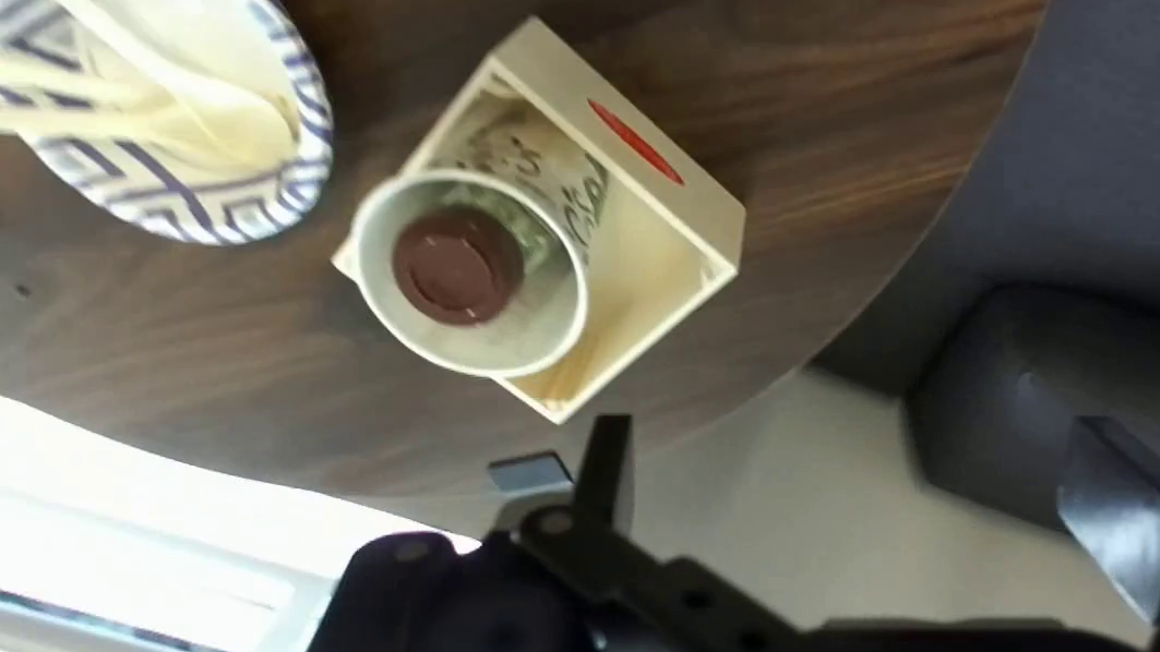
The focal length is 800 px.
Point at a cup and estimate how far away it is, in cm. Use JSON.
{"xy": [533, 328], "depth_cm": 32.4}
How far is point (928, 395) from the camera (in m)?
1.222
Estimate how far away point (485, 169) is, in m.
0.292
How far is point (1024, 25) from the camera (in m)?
0.335
